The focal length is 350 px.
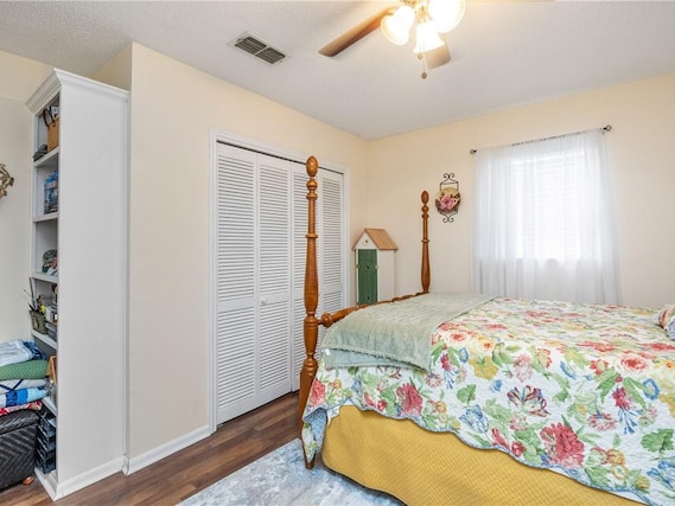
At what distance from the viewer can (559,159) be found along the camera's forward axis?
292cm

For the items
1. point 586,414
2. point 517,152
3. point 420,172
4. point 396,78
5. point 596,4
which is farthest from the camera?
point 420,172

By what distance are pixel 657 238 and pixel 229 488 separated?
10.6 ft

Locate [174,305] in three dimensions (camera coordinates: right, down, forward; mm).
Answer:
(-1040, 333, 2213)

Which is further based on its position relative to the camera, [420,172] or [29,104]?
[420,172]

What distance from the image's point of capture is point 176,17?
182 centimetres

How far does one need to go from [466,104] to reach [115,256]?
2885mm

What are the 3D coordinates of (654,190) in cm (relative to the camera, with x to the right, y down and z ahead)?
(224, -45, 263)

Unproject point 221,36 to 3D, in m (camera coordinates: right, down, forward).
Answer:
(-0.67, -1.24, 1.99)

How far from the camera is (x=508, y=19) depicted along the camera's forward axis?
6.23 ft

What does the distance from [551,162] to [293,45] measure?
221 centimetres

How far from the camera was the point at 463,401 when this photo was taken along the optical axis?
5.21 ft

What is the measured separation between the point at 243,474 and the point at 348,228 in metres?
2.43

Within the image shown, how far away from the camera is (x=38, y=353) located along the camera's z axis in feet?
6.88

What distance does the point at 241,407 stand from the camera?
2.67m

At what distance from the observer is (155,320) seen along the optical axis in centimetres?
211

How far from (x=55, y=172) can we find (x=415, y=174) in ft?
9.90

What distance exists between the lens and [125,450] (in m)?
2.02

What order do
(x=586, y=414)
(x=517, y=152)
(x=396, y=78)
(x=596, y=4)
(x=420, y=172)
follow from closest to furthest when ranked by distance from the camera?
(x=586, y=414) → (x=596, y=4) → (x=396, y=78) → (x=517, y=152) → (x=420, y=172)

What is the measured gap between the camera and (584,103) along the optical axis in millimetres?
2840

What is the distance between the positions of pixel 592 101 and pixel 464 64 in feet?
3.98

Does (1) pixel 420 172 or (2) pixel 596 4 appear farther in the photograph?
(1) pixel 420 172

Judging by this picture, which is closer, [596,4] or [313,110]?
[596,4]
